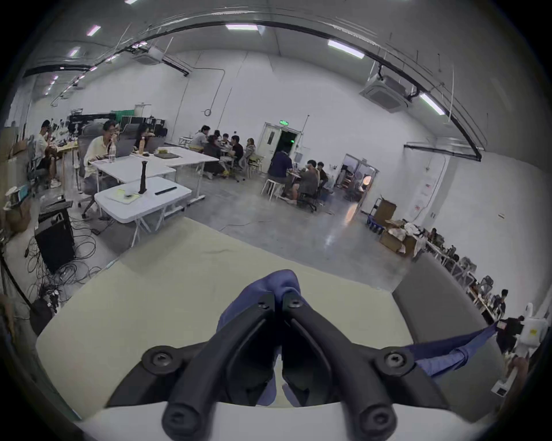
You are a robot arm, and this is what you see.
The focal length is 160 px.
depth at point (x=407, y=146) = 5.1m
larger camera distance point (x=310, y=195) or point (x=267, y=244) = point (x=310, y=195)
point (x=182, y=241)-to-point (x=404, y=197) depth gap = 5.2m
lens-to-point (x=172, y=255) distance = 0.8m
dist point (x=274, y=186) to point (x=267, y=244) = 2.0m
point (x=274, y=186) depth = 3.8m
